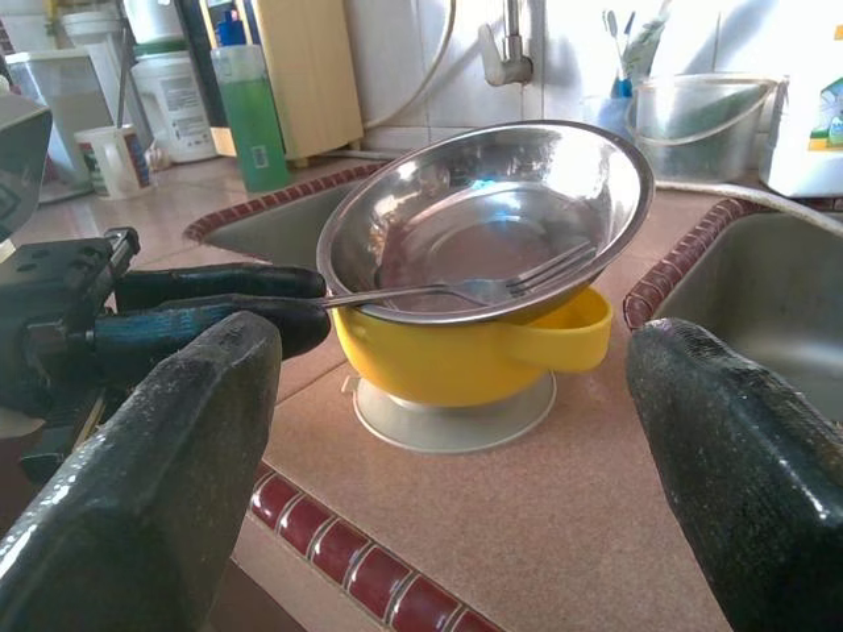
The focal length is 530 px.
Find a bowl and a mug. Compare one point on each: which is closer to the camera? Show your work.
Bowl: at (488, 203), depth ≈ 27.5 cm
Mug: at (112, 152), depth ≈ 71.8 cm
Depths: 27.5 < 71.8
Closer to the camera: bowl
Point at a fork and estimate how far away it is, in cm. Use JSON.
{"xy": [484, 292], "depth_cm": 21.8}
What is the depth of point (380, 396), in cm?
25.7
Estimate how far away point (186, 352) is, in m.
0.079
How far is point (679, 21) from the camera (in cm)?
53.9
